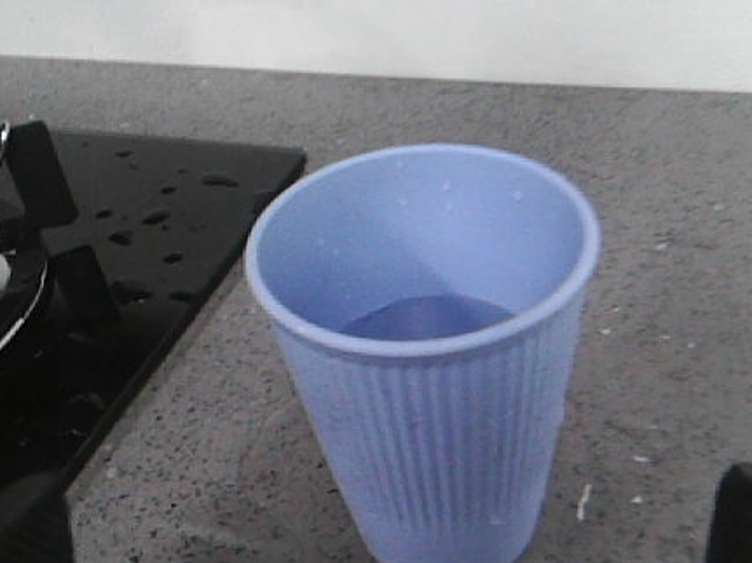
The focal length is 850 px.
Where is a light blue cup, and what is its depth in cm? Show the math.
Pixel: (419, 274)
Edges: (362, 536), (444, 145)
Span in the image = sqrt((444 - 362)^2 + (536 - 145)^2) = 400 px
Real span ≈ 11.2 cm
Distance from the camera = focal length * real span / span in the image = 850 * 11.2 / 400 = 23.8 cm
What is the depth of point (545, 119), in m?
0.458
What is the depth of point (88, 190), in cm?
42.5
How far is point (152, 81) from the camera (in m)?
0.528
